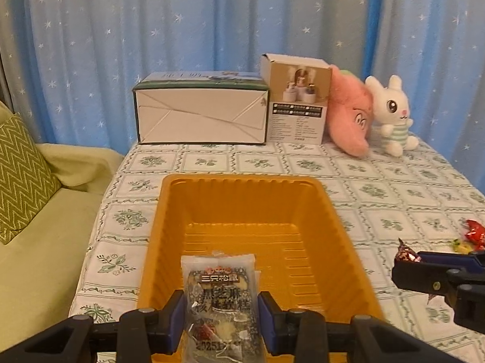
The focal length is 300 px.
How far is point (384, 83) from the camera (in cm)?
71.1
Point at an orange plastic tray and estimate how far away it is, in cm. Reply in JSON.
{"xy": [283, 219], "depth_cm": 42.1}
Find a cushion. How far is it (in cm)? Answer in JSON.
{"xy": [3, 172], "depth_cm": 83.4}
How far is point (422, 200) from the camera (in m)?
0.481
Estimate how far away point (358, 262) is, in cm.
28.1
